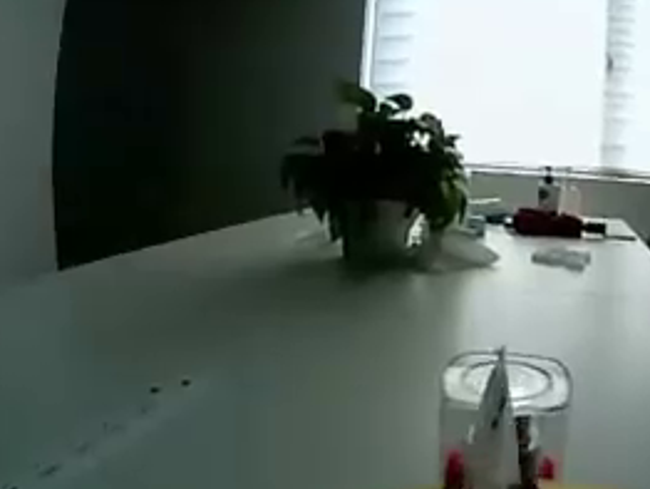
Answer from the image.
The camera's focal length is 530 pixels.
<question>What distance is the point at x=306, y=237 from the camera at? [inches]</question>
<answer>about 53.3 inches</answer>
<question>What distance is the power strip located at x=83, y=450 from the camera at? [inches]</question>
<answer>about 15.0 inches</answer>
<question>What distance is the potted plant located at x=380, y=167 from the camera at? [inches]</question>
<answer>about 39.3 inches</answer>
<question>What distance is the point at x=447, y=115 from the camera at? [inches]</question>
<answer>about 95.8 inches</answer>
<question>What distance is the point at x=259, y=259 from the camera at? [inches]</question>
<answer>about 42.7 inches</answer>
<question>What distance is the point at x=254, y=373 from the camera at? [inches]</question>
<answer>about 21.2 inches</answer>
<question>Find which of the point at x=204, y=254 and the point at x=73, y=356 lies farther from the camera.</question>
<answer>the point at x=204, y=254</answer>
